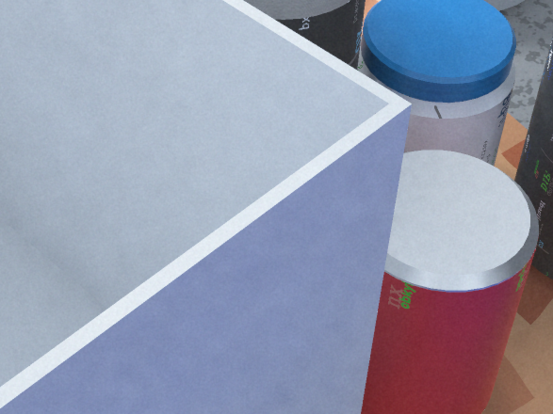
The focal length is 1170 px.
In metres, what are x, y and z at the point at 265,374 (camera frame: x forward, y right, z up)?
(0.349, -0.003, -0.050)

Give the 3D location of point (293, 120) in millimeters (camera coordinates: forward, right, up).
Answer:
(361, 5, 27)

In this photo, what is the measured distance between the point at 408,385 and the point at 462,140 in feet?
0.421

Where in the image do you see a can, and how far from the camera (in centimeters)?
(447, 294), 42.9 centimeters

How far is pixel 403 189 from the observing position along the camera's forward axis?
456 millimetres

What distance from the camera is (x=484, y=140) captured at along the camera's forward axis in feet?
1.808

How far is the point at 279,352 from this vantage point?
0.348 m

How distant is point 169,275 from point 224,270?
20 mm

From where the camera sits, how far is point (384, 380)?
0.476 metres

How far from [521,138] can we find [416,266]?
9.25 inches

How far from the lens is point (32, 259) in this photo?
22.20 inches

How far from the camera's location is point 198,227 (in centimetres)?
44.0

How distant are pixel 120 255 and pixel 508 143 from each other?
0.242m

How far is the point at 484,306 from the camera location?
0.438 m

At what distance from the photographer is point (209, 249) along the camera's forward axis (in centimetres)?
28.5
